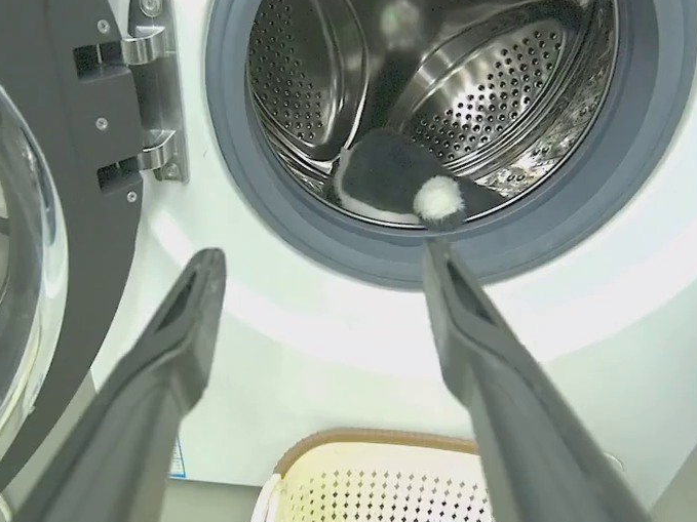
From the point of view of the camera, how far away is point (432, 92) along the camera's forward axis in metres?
0.709

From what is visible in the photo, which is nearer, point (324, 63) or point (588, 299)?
point (588, 299)

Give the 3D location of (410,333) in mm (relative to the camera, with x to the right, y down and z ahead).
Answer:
(54, 66, 468)

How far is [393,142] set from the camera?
1.947 ft

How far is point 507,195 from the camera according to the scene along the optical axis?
1.597ft

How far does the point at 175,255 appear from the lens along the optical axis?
411mm

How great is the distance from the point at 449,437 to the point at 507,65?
1.559 ft

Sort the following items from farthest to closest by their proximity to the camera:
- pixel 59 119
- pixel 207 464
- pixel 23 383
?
pixel 207 464, pixel 59 119, pixel 23 383

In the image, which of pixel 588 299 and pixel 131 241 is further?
pixel 588 299

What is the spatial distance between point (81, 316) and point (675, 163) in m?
0.438

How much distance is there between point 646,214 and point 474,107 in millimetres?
358

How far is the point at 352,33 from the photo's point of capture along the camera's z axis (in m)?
0.665

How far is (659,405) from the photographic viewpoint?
1.592 ft

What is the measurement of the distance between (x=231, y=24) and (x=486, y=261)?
0.271 m

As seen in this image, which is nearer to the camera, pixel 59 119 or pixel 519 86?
pixel 59 119

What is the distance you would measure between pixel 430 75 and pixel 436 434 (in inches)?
18.66

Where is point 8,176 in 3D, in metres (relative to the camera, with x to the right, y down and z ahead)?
(-0.147, -0.036, 0.204)

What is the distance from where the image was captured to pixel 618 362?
1.496ft

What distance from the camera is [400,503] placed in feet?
1.792

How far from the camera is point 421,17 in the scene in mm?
650

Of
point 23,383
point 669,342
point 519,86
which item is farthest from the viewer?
point 519,86

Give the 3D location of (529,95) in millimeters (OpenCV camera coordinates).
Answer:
(240, -222, 669)

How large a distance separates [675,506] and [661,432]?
20.4cm
